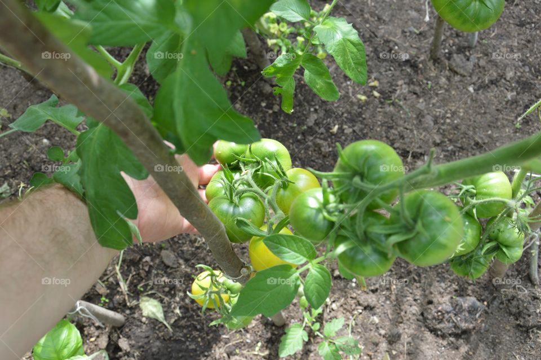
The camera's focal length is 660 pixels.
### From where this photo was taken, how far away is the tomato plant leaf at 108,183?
~642 millimeters

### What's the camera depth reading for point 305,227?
~628 millimeters

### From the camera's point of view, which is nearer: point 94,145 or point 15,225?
point 94,145

